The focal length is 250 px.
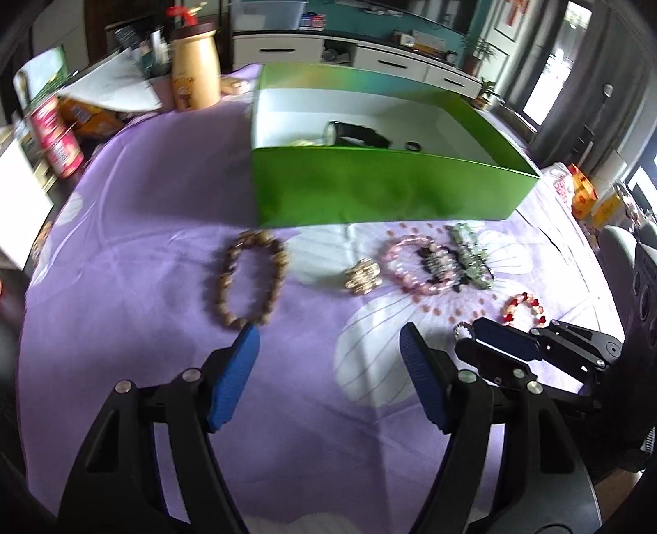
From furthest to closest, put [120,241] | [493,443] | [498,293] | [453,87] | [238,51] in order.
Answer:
1. [453,87]
2. [238,51]
3. [498,293]
4. [120,241]
5. [493,443]

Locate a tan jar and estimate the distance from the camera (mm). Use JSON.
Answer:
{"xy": [195, 70], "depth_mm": 236}

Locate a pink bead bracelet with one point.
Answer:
(405,263)

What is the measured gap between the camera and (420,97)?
296 mm

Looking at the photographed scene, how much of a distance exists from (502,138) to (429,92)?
0.134 meters

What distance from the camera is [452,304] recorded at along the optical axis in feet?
0.580

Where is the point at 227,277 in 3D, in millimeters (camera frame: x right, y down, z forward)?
(-65, 11, 155)

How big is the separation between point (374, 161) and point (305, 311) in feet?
0.343

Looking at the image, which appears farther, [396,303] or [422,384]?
[396,303]

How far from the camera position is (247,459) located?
10.3 centimetres

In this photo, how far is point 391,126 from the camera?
31.1 centimetres

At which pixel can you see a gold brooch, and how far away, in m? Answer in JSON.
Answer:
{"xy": [362, 276], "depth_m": 0.165}

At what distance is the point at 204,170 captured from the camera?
0.703ft

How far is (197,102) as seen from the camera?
278mm

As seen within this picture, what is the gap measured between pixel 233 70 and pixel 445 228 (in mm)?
1846

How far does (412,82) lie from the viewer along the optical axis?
0.896 ft

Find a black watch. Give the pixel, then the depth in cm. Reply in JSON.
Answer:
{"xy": [357, 136], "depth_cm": 26.7}

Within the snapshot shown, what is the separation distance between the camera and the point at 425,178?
0.169 m

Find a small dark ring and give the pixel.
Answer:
(413, 146)

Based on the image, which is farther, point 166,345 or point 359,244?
point 359,244

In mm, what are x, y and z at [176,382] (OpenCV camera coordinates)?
(-51, 41, 67)

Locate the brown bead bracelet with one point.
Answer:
(251, 284)

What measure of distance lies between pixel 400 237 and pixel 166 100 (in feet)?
1.261
